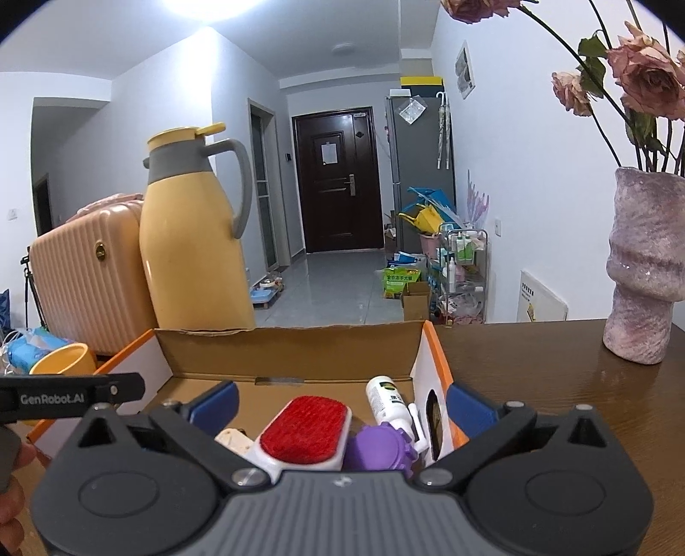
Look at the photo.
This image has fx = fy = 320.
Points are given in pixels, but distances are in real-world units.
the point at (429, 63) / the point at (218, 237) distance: 3.6 m
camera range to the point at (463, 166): 2.1 m
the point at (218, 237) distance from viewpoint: 0.4 m
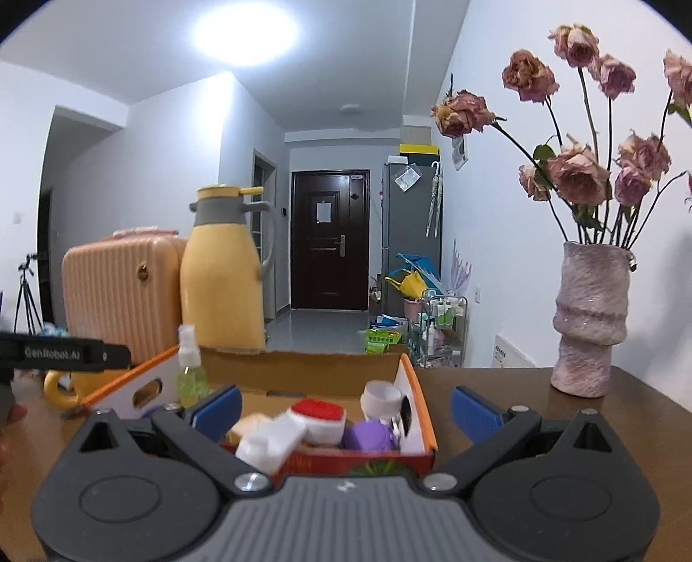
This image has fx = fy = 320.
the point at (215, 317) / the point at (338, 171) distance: 4.5 m
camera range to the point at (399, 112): 3.4 m
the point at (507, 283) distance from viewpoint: 1.3 m
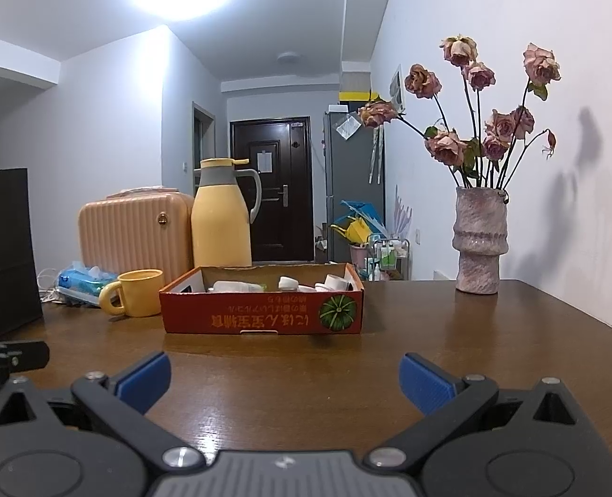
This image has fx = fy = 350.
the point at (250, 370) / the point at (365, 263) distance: 2.4 m
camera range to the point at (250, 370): 0.4 m
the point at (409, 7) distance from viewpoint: 1.7 m
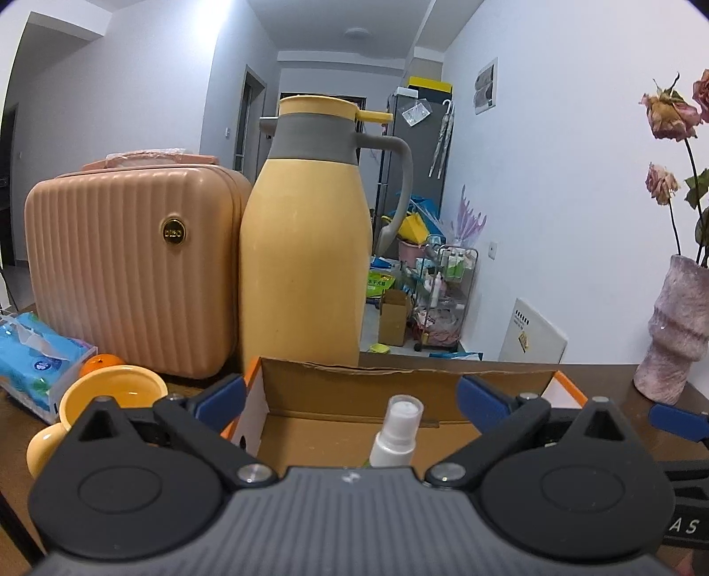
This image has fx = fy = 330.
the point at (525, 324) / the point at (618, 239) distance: 0.6 m
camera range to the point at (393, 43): 3.0 m
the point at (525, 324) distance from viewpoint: 1.2 m
